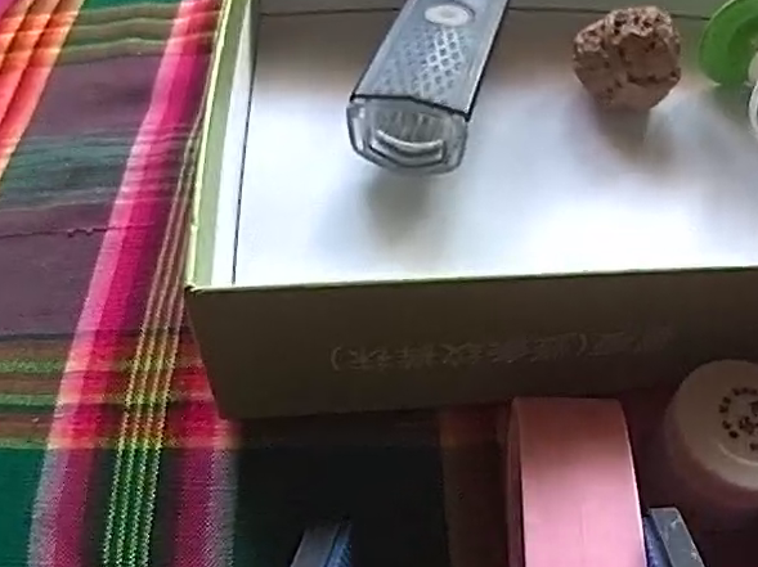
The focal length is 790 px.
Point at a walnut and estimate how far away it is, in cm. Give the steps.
Position in the image: (629, 55)
Endpoints: (573, 62), (680, 57)
Span in the image = sqrt((680 - 573)^2 + (62 - 57)^2) = 107 px
Actual span: about 2.7 cm
Depth = focal length * actual span / span in the image = 790 * 2.7 / 107 = 19.9 cm
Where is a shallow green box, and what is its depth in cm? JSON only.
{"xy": [663, 331], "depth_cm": 13.2}
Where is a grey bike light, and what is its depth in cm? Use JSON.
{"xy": [422, 72], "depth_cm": 17.0}
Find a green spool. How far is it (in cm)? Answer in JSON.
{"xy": [741, 34], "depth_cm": 20.3}
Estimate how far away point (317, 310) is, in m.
0.116
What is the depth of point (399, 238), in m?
0.168
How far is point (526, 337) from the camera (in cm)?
12.8
